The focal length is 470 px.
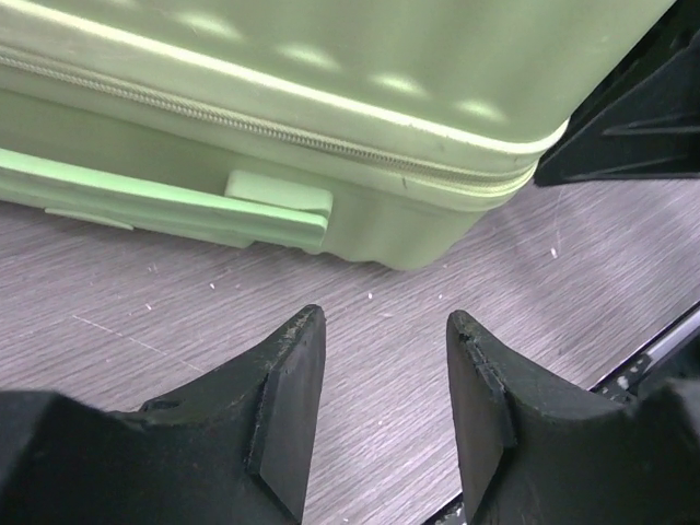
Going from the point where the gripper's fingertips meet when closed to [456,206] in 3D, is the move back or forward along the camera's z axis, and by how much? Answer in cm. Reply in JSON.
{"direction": "forward", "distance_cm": 5.9}

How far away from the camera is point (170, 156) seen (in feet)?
0.66

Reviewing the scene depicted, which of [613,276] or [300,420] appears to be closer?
[300,420]

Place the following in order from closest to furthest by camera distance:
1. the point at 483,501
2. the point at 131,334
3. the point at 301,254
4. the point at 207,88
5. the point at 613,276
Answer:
1. the point at 483,501
2. the point at 207,88
3. the point at 131,334
4. the point at 301,254
5. the point at 613,276

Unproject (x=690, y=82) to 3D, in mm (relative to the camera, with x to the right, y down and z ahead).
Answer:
(147, -78, 191)

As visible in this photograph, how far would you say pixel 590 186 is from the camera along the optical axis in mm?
400

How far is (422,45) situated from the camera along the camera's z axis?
144 mm

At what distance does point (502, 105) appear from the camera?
0.529ft

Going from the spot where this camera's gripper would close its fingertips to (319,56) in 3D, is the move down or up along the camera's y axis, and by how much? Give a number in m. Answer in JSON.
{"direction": "up", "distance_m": 0.084}

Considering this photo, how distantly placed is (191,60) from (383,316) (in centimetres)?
18.9

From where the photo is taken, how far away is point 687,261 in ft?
1.30

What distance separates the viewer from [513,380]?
3.36 inches

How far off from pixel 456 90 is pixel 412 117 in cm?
1.9

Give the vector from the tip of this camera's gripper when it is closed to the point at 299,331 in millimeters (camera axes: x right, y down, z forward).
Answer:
(-24, -1, -27)

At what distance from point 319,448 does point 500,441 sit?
205mm

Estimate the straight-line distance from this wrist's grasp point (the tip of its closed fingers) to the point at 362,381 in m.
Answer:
0.14

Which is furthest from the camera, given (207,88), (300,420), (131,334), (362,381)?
(362,381)

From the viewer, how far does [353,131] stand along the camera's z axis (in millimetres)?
172

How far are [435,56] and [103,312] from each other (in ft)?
0.70

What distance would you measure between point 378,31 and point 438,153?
0.173 feet

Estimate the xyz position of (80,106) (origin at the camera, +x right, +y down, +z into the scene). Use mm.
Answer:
(-97, -56, 179)

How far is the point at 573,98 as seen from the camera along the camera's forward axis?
0.532ft

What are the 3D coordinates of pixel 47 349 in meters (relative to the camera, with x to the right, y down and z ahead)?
(-0.149, 0.043, 0.245)

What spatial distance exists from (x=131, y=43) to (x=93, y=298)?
0.15 meters

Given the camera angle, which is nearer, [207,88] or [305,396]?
[305,396]

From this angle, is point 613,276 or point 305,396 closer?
point 305,396

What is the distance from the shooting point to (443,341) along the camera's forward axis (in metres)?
0.30
